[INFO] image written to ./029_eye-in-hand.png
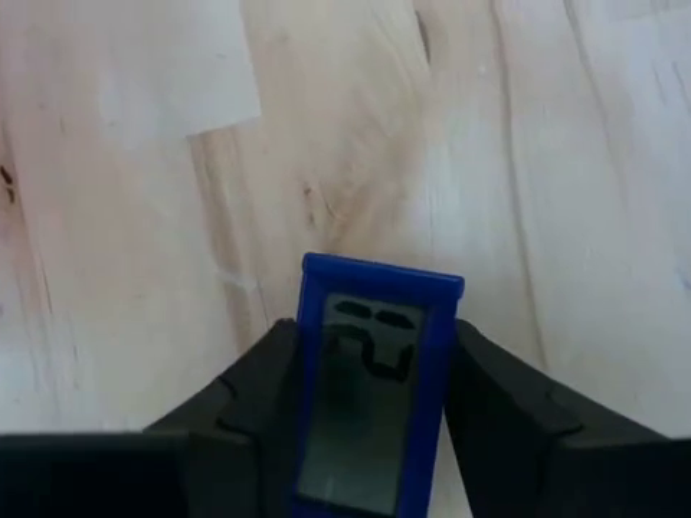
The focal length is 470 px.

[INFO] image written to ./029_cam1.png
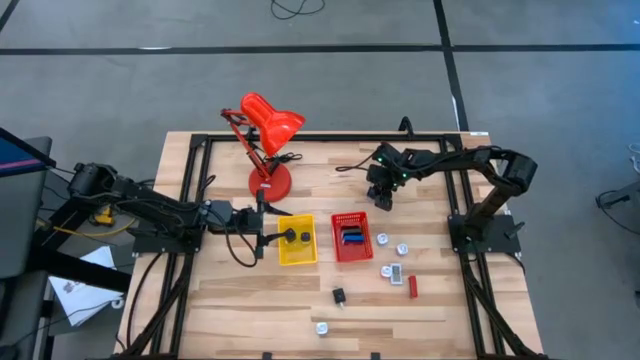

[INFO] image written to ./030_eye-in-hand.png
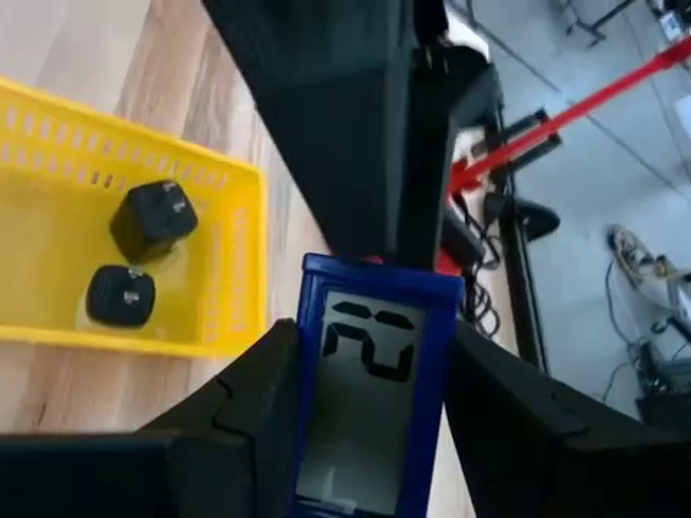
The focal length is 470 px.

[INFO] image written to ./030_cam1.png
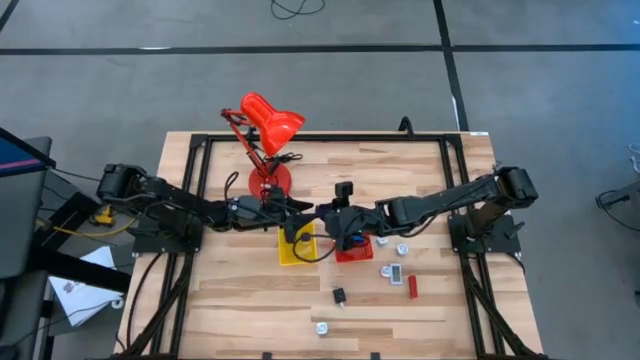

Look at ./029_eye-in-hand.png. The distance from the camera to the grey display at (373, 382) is 9.4 centimeters.
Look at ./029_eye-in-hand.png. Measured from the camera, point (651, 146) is 10.4 centimeters away.
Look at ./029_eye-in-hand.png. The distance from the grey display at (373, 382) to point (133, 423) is 6.2 centimeters.
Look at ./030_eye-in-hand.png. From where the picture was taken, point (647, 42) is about 516.2 centimeters away.
